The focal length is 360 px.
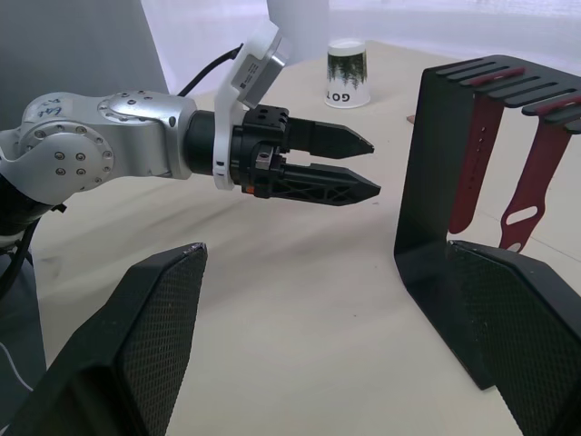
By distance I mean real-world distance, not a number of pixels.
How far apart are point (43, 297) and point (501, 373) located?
37.9cm

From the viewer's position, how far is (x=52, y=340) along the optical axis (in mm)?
294

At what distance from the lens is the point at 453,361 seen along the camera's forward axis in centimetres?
24.5

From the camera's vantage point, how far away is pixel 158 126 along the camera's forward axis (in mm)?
244

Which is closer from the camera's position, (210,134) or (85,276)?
(210,134)

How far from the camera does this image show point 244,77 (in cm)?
22.1

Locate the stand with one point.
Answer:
(427,182)

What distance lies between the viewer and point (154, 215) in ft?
1.327

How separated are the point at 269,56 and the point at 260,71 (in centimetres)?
1.0

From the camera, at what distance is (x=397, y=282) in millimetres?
301

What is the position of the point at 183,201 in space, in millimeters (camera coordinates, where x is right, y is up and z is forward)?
(-124, 19, 420)

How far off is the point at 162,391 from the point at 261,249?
0.278m

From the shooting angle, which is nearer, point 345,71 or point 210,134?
point 210,134

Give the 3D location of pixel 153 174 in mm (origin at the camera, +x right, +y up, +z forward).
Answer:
(-100, 32, 264)

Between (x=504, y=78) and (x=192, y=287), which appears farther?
(x=504, y=78)

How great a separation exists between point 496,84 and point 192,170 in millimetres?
204

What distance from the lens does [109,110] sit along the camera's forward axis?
24.1cm

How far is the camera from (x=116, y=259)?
359 mm
